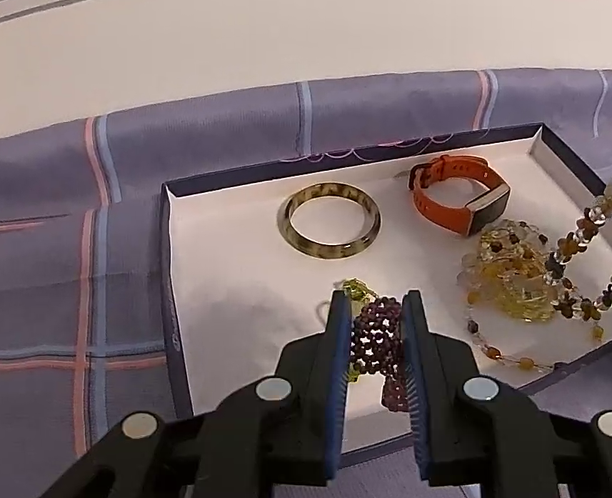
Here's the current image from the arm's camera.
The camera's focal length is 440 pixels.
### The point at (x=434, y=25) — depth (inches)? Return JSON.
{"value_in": 12.7}

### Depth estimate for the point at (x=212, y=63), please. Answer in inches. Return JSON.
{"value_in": 12.2}

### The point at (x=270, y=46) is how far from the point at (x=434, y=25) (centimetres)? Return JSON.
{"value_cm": 14.0}

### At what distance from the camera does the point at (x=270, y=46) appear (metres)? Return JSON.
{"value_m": 0.310}

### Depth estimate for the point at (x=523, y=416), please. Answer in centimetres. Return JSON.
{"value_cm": 6.8}

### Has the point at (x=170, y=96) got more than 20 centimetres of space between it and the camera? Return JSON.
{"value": true}

